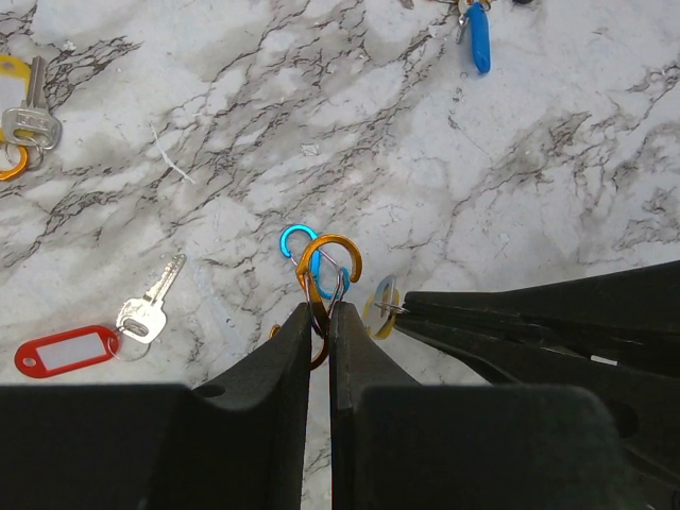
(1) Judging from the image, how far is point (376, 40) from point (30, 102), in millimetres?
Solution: 207 millimetres.
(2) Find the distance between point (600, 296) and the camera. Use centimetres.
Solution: 10.3 centimetres.
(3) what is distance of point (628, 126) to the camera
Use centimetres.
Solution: 30.8 centimetres.
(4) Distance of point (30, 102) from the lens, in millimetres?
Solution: 224 millimetres.
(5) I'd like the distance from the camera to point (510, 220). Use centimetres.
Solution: 28.2 centimetres.
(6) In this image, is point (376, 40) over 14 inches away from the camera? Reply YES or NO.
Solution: NO.
